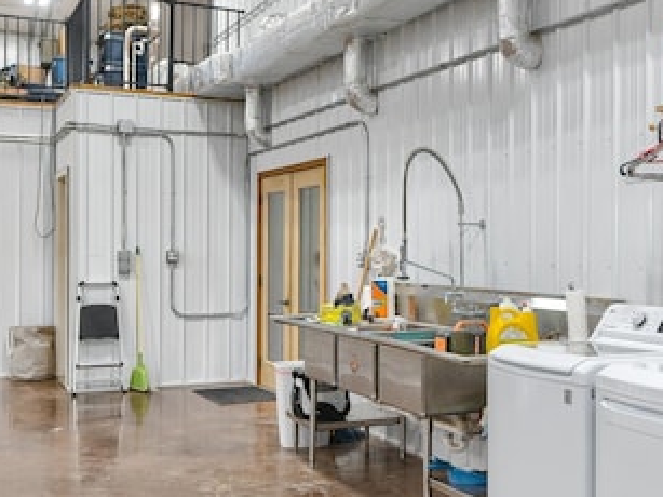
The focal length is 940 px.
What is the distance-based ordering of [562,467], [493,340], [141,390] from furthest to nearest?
[141,390]
[493,340]
[562,467]

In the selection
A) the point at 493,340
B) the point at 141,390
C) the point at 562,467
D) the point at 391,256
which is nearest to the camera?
the point at 562,467

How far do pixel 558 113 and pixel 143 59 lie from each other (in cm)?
640

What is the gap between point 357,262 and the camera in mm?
6869

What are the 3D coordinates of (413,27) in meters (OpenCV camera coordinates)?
(0.53, -1.42, 6.04)

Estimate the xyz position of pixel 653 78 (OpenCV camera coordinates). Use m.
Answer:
(1.38, -0.73, 3.93)

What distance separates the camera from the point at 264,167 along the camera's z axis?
29.5 ft

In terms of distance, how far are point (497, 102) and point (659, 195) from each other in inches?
56.3

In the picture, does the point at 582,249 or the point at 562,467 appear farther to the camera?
the point at 582,249

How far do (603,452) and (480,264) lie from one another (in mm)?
2370

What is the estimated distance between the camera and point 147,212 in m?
9.03

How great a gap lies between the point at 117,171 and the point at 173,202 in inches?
23.0

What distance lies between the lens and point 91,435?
272 inches

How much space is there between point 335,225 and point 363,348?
2440mm

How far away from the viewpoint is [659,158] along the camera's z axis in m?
3.79

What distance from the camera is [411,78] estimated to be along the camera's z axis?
6067 mm

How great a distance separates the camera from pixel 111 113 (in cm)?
888

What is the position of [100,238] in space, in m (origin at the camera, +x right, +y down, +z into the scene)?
(-2.07, -0.08, 8.81)

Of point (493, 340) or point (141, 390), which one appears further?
point (141, 390)

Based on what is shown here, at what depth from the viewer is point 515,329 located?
411 centimetres

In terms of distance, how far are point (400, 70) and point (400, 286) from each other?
4.67 feet

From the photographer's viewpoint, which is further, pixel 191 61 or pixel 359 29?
pixel 191 61

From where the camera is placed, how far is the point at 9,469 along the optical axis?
5.88 m
